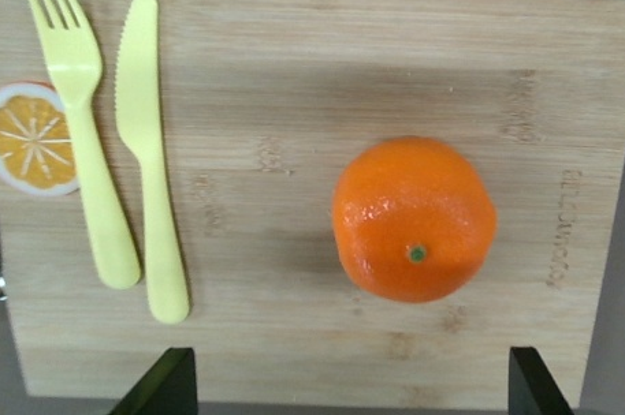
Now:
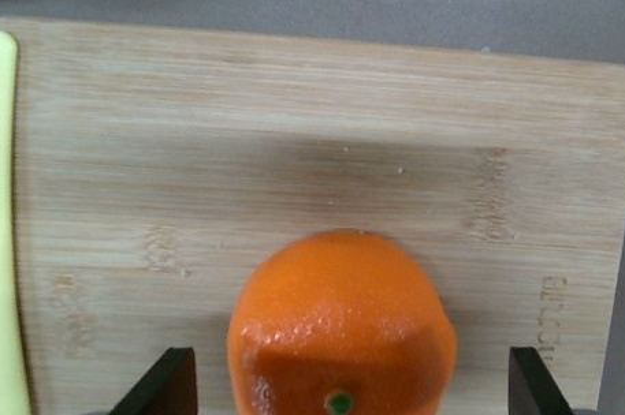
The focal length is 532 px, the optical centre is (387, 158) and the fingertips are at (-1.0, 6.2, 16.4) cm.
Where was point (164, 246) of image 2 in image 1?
[273, 152]
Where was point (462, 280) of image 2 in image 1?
[500, 173]
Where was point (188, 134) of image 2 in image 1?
[287, 66]
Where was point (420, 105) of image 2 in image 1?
[466, 38]
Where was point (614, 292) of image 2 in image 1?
[620, 182]
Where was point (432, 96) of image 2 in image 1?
[476, 30]
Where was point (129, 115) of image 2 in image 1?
[242, 53]
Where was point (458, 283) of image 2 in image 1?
[497, 176]
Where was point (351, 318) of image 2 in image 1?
[423, 195]
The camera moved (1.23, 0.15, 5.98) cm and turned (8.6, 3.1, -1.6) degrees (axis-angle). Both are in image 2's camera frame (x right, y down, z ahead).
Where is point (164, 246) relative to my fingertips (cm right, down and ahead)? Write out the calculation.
In image 1: (273, 152)
Lens distortion: small
Without the rotation = (273, 152) rotated by (-8.6, -3.1, 1.6) degrees = (240, 229)
Shift in x = 240 - 164 = 76 px
Pixels from centre = 240 - 387 = -147 px
Depth = (focal length * move right - pixels from centre * move ahead) / shift = (532 * 1.23 - (-147) * 5.98) / 76 = (654.36 - (-879.06)) / 76 = 1533.42 / 76 = 20.2 cm
Right of the camera = (x - centre x) * depth / focal length = (164 - 387) * 20.2 / 532 = -8.5 cm
Down from the camera = (y - centre y) * depth / focal length = (246 - 158) * 20.2 / 532 = 3.3 cm
From the fingertips = (right, down, depth) - fingertips = (-8.5, 3.3, 20.2) - (-1.0, 6.2, 16.4) = (-7.5, -2.9, 3.8) cm
Between the fingers? no
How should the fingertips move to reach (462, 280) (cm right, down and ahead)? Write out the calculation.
In image 1: (500, 173)
Lens distortion: small
Without the rotation = (500, 173) rotated by (-8.6, -3.1, 1.6) degrees = (470, 256)
Shift in y = 256 - 280 = -24 px
Pixels from centre = 256 - 158 = 98 px
Depth = (focal length * move down - pixels from centre * move ahead) / shift = (532 * 0.15 - 98 * 5.98) / (-24) = (79.8 - 586.04) / (-24) = -506.24 / (-24) = 21.1 cm
Right of the camera = (x - centre x) * depth / focal length = (462 - 387) * 21.1 / 532 = 3.0 cm
Down from the camera = (y - centre y) * depth / focal length = (280 - 158) * 21.1 / 532 = 4.8 cm
From the fingertips = (right, down, depth) - fingertips = (3.0, 4.8, 21.1) - (-1.0, 6.2, 16.4) = (4.0, -1.4, 4.7) cm
Between the fingers? no
